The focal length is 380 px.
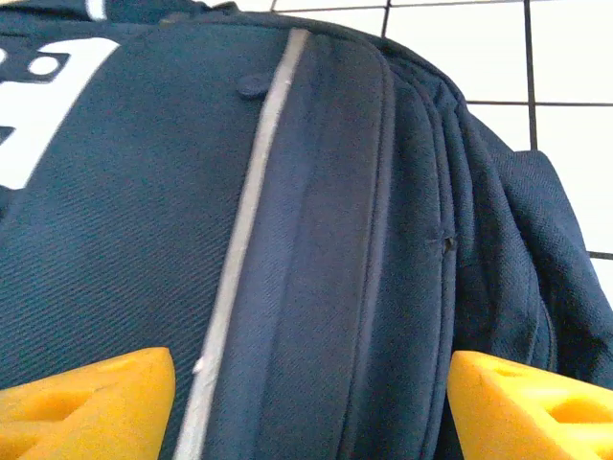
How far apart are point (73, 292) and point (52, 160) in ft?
0.22

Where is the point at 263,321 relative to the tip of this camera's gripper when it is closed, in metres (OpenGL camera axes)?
(-0.015, 0.004, -0.036)

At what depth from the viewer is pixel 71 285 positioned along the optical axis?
0.477ft

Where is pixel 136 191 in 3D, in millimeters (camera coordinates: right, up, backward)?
(-72, 18, -162)

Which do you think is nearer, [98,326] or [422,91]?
[98,326]

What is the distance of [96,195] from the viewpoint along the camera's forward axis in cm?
16.3

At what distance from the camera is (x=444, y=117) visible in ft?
0.59

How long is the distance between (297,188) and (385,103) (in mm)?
55

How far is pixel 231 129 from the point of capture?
168 millimetres

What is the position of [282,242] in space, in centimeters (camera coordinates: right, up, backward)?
(-0.8, -0.4, -14.2)

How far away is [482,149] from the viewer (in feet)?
0.55

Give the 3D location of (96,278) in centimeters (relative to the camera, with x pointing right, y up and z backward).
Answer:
(-8.1, -1.8, -14.6)

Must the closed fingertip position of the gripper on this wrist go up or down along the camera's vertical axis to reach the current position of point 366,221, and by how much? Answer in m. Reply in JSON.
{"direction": "up", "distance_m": 0.038}

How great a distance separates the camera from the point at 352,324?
0.419 feet

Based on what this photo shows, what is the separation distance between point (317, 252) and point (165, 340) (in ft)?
0.20

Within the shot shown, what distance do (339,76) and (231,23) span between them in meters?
0.08

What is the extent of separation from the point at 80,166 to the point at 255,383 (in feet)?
0.41

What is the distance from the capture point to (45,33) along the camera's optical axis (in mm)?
238

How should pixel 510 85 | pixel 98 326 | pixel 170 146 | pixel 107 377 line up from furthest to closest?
pixel 510 85 > pixel 170 146 > pixel 98 326 > pixel 107 377

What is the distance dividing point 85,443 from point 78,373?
0.02m

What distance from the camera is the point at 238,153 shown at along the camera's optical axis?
162 millimetres

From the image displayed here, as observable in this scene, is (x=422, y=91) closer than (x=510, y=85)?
Yes

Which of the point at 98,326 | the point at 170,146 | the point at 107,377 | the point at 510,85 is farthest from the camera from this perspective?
the point at 510,85

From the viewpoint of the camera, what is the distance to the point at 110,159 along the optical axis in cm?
17.0

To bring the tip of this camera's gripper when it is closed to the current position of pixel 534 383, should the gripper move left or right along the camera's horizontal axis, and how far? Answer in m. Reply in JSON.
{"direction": "right", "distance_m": 0.044}

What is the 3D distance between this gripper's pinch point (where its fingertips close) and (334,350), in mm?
33

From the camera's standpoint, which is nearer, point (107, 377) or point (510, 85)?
point (107, 377)
